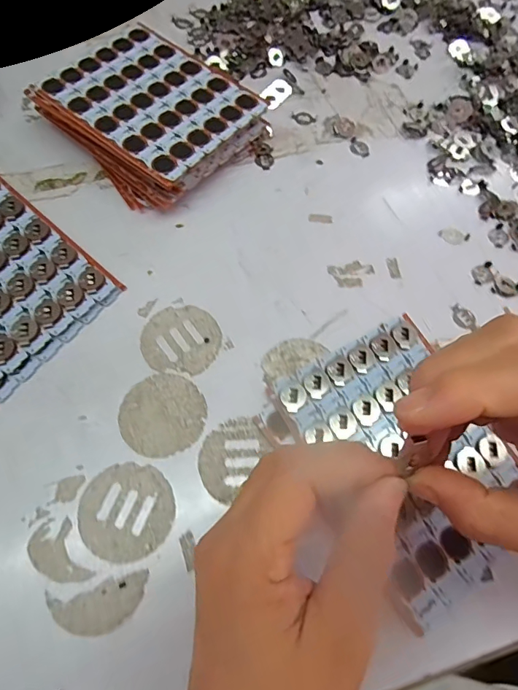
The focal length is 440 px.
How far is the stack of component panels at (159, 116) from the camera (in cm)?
36.6
